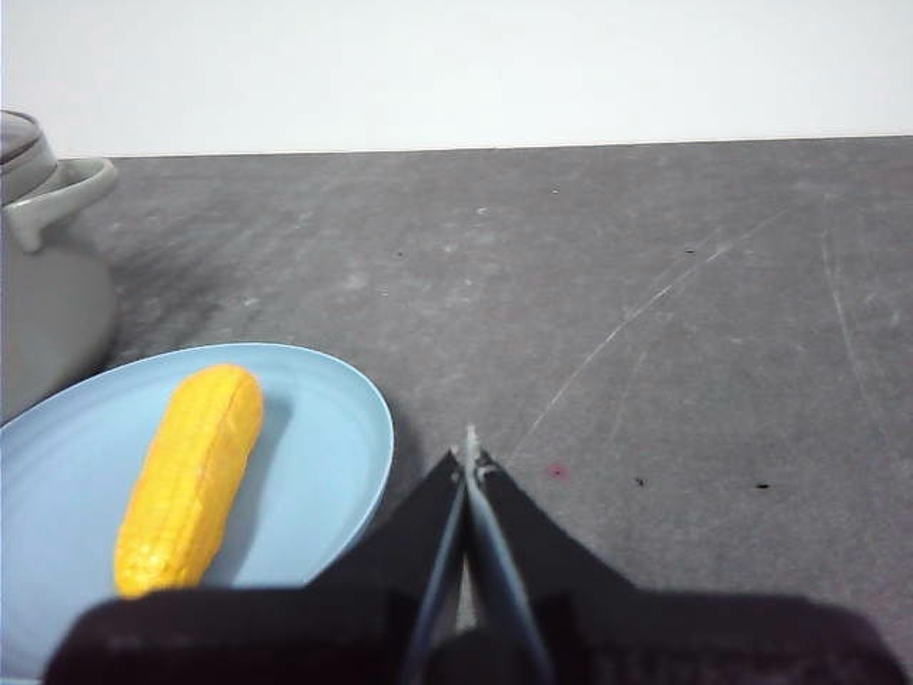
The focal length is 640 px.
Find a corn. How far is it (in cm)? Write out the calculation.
Location: (193, 475)
Opposite edges: (141, 468), (234, 500)
Span in pixels = √((234 − 141)² + (500 − 468)²) = 98 px
True span ≈ 3.9 cm
Depth = focal length × true span / span in pixels = 640 × 3.9 / 98 = 25.5 cm
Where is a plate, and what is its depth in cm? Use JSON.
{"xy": [321, 473], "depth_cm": 30.4}
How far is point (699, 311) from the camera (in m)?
0.411
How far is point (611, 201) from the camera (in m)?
0.581
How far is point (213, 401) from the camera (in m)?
0.297
